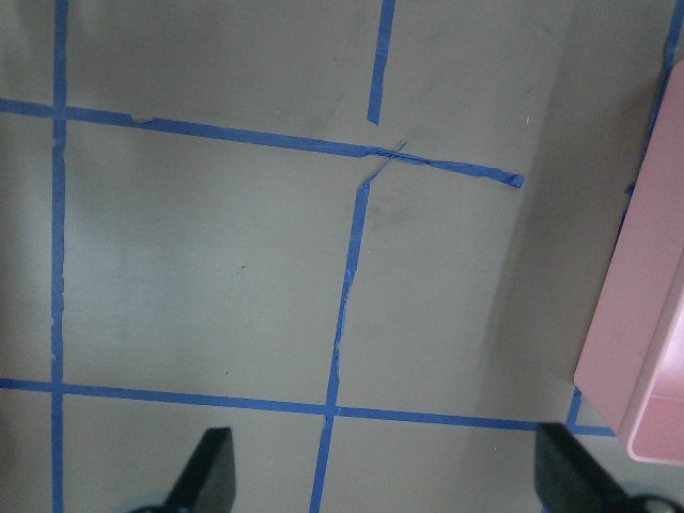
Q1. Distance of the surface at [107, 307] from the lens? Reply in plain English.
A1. Estimated at 16.5 inches.

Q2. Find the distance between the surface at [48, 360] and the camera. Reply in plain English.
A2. Somewhere near 16.8 inches.

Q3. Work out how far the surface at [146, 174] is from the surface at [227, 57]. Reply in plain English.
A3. Best guess: 4.4 inches.

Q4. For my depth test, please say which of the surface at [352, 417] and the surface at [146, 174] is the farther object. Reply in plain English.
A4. The surface at [352, 417] is further.

